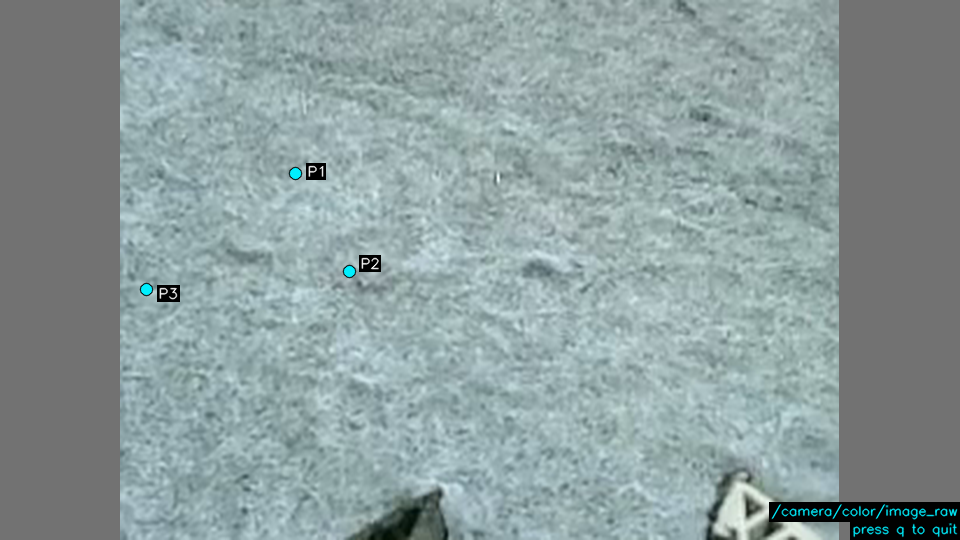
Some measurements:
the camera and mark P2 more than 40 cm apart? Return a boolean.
false
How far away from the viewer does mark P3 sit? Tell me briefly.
Mark P3 is at a depth of 21.4 cm.
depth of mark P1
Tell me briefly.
From the lens, mark P1 is about 22.3 cm away.
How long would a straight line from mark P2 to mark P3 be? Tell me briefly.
Going straight from mark P2 to mark P3 covers 4.1 cm.
